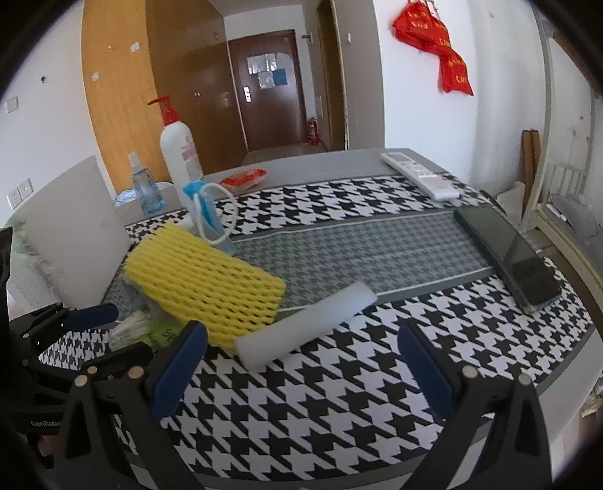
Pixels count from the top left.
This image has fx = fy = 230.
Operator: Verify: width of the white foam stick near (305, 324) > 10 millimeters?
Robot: Yes
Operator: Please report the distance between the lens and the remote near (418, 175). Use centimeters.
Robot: 29.9 centimeters
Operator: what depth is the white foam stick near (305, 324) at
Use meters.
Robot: 0.152 meters
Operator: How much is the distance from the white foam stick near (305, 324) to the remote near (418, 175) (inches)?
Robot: 11.0 inches
